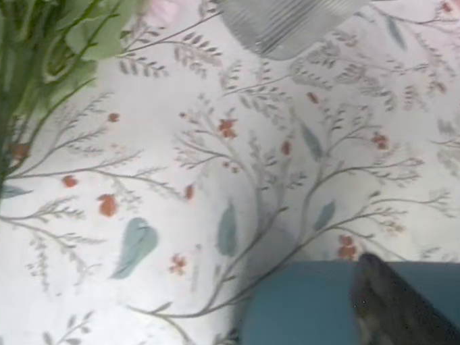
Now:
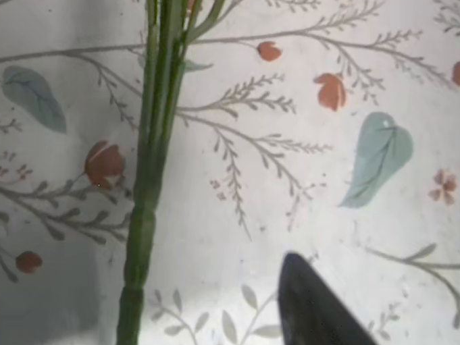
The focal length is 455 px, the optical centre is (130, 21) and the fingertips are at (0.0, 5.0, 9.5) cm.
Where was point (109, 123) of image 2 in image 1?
out of view
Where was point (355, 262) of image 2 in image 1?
[118, 315]
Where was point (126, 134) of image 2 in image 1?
out of view
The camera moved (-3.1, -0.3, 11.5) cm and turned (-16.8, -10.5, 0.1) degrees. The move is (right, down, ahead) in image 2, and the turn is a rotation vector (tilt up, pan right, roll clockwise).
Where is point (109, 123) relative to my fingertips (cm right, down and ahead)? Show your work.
In image 1: out of view, so can't triangulate
Depth by eye ~ 13.1 cm
Right of the camera = (x - centre x) * depth / focal length = (109 - 130) * 13.1 / 455 = -0.6 cm
Down from the camera = (y - centre y) * depth / focal length = (123 - 21) * 13.1 / 455 = 2.9 cm
Offset = (right, down, depth) - fingertips = (-0.6, 2.9, 13.1) - (0.0, 5.0, 9.5) = (-0.6, -2.1, 3.6) cm
Between the fingers? no
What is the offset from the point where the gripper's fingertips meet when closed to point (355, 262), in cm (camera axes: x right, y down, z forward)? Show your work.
In image 1: (118, 315)
Lens distortion: small
Corrected for the turn = (118, 315) rotated by (16.8, 10.5, -0.1) degrees = (199, 154)
Shift in x = 199 - 355 = -156 px
Pixels from centre = 199 - 130 = 69 px
Depth = (focal length * move right - pixels from centre * move ahead) / shift = (455 * (-3.1) - 69 * 11.5) / (-156) = (-1410.5 - 793.5) / (-156) = -2204 / (-156) = 14.1 cm
Right of the camera ~ 7.0 cm
Down from the camera ~ 7.0 cm
Offset = (right, down, depth) - fingertips = (7.0, 7.0, 14.1) - (0.0, 5.0, 9.5) = (7.0, 2.0, 4.6) cm
Between the fingers? no
